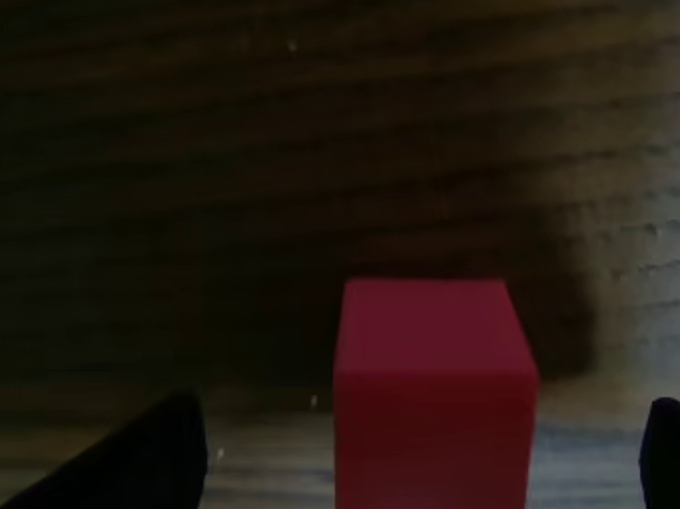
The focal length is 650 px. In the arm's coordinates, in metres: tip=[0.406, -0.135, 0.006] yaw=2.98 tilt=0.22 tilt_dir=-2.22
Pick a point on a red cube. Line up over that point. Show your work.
Red cube: pixel (433, 406)
Spot straight below the gripper: (416, 436)
Error right in the image ≈ 0.001 m
Error up in the image ≈ 0.016 m
Image right, in the arm's axes = (cos(yaw), sin(yaw)) = (cos(2.98), sin(2.98)) = (-0.987, 0.161)
Image up, in the arm's axes = (-sin(yaw), cos(yaw)) = (-0.161, -0.987)
Move = error right * image right + error up * image up = 0.001 * (-0.987, 0.161) + 0.016 * (-0.161, -0.987) = (-0.004, -0.016) m
Goal = tip + move = (0.406, -0.135) + (-0.004, -0.016) = (0.402, -0.151) m
Length of the move = sqrt((-0.004)^2 + (-0.016)^2) = 0.016 m
Lined up before moving (within 0.02 m)? 0.016 < 0.02, so yes
